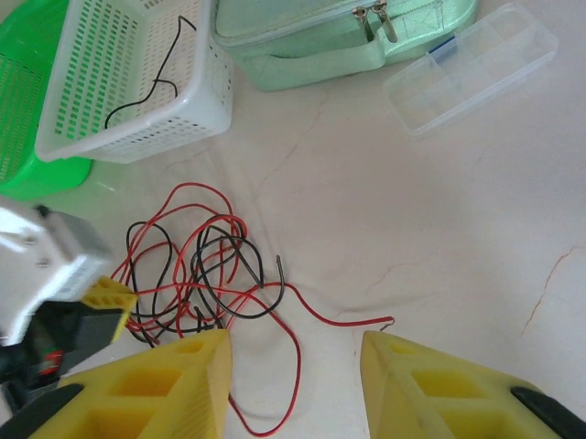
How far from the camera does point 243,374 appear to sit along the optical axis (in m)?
0.34

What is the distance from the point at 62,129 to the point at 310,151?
0.33 m

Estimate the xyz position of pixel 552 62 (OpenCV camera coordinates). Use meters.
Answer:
(0.212, -0.127, 0.289)

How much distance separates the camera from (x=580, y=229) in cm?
25.1

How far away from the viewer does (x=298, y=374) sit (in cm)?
31.4

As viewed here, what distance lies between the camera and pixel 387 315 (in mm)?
294

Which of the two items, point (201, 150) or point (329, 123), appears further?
point (201, 150)

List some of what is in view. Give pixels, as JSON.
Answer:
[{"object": "clear organiser box", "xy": [472, 69]}]

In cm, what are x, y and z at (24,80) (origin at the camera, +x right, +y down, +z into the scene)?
(-51.1, -26.7, 68.1)

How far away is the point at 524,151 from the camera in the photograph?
28.1cm

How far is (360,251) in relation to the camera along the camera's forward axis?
0.32 meters

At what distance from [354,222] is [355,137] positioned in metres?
0.09

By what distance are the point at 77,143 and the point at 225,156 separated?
162 mm

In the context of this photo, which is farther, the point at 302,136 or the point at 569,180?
the point at 302,136

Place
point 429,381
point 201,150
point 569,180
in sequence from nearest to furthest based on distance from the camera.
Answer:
1. point 429,381
2. point 569,180
3. point 201,150

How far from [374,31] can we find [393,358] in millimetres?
307

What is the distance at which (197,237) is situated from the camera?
417 mm

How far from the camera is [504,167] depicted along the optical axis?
28.5 cm
